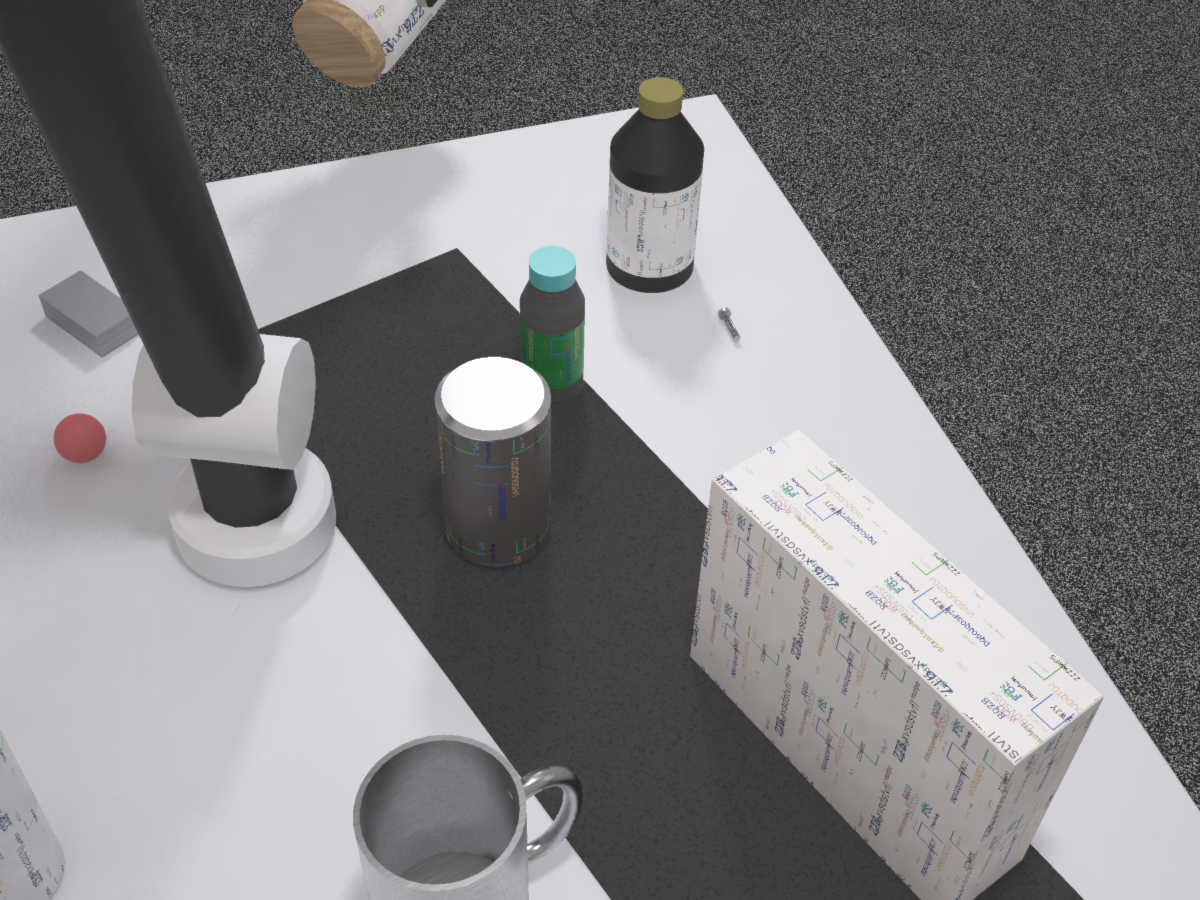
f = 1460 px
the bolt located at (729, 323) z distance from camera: 104.4 centimetres
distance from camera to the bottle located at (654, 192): 100.7 centimetres
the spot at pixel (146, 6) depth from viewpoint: 269.8 centimetres
